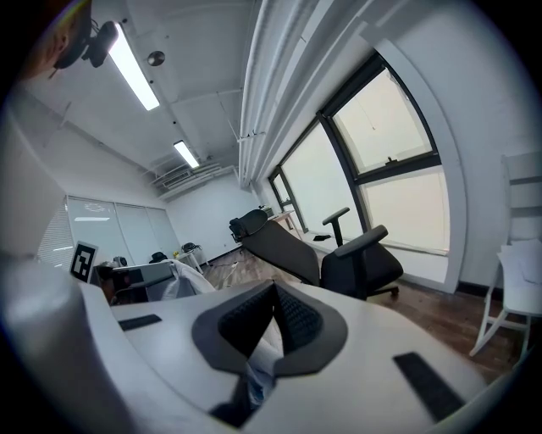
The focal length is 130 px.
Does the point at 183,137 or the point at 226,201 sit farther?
the point at 226,201

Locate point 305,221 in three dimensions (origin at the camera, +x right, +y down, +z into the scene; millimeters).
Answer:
(731, 96, 2897)

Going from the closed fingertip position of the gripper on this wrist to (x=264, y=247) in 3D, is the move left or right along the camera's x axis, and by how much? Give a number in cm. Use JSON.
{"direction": "left", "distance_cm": 4.4}

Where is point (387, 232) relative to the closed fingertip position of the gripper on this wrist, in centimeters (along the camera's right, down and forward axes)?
(45.0, 0.6, 29.3)

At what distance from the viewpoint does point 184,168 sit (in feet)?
11.112

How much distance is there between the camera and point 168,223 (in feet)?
11.739

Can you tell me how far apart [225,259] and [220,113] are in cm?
392.6

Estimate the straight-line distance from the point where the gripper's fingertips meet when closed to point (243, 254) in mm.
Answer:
3697

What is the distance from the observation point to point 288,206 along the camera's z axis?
3.361 metres

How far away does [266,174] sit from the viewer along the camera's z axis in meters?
3.170

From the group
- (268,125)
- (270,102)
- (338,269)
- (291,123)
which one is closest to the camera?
(338,269)

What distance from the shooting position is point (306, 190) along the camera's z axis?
2.321 metres

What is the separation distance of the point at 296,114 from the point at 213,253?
173.85 inches

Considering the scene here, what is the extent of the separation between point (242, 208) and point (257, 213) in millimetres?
3548

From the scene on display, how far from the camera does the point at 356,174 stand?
120.1 centimetres

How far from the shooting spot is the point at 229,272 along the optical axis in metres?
2.663

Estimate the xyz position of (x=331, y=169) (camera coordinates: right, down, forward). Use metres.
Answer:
(0.759, -0.635, 1.534)

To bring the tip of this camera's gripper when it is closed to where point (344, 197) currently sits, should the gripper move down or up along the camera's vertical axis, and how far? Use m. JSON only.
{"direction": "up", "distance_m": 0.324}

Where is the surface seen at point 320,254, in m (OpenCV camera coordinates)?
(0.732, 0.581, 1.888)

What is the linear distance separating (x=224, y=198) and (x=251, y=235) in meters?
3.942

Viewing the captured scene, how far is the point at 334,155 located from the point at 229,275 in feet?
9.289

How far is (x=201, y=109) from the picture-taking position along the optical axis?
186.2 cm

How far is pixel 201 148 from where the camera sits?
307.8 centimetres

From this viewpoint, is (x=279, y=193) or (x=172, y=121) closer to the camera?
(x=172, y=121)

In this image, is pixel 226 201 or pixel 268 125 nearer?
pixel 268 125

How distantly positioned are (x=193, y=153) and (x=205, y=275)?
3453mm

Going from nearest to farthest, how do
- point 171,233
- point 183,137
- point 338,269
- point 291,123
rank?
1. point 338,269
2. point 291,123
3. point 183,137
4. point 171,233
